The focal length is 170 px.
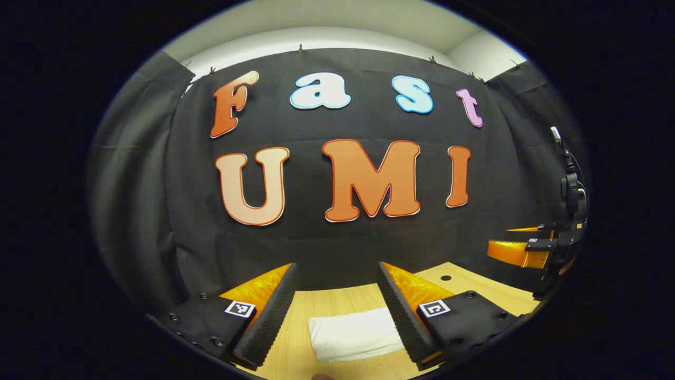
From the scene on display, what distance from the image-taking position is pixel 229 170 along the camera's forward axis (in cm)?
38.4

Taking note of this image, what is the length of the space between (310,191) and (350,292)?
35.1 centimetres

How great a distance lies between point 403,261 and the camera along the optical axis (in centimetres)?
40.9

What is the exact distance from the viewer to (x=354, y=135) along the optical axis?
1.284 feet

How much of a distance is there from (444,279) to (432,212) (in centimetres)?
26.1

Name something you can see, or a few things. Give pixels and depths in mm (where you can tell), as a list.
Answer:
- table [337, 301]: 363 mm
- folded trousers [355, 335]

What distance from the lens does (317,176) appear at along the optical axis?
39.8 centimetres

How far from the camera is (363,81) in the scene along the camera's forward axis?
1.264ft

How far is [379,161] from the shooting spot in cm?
39.3

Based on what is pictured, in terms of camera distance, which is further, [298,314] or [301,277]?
[301,277]

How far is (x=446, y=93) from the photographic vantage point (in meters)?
0.373

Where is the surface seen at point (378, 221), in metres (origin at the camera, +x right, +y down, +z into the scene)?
(0.104, 0.080, 0.400)

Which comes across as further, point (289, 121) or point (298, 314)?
point (289, 121)

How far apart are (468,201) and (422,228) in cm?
18.9

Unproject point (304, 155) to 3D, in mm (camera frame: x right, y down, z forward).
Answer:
(-77, -101, 390)

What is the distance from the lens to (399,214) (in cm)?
39.1

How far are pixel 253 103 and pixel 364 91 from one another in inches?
12.22
